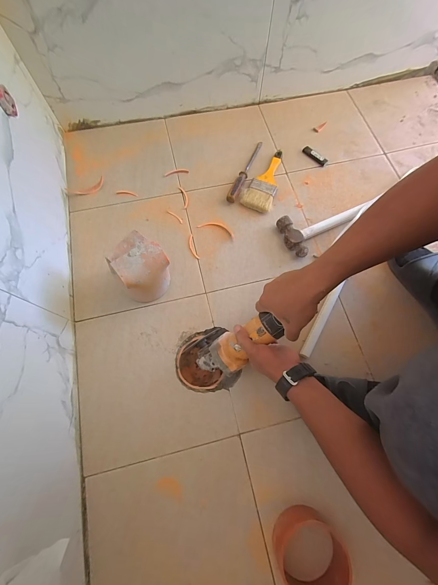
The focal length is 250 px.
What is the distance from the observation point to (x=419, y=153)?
2.406 ft

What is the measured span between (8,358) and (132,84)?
717mm

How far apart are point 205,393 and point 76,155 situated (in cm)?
73.3

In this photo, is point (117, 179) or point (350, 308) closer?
point (350, 308)

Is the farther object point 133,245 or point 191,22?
point 191,22

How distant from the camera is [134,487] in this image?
457mm

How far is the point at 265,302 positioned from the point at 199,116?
67.7cm

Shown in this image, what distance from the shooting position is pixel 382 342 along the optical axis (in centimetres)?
55.6

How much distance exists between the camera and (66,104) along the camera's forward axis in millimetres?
676

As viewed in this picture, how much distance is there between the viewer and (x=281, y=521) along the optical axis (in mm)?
425

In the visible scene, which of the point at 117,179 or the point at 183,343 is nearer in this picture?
the point at 183,343

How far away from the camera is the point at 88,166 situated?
0.706 meters

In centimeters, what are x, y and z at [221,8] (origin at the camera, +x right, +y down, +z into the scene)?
(0.5, -65.2, 58.2)

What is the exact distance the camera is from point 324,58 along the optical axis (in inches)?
28.83

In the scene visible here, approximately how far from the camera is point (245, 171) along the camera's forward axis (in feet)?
2.281

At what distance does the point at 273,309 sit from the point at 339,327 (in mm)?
237

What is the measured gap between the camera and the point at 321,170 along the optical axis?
71.8cm

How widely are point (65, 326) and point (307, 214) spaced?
2.066 ft

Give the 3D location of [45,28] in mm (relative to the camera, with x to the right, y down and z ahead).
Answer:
(-365, -554, 532)

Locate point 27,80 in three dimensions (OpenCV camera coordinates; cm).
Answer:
(-43.8, -48.4, 57.9)

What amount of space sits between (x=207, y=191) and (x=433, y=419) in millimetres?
668
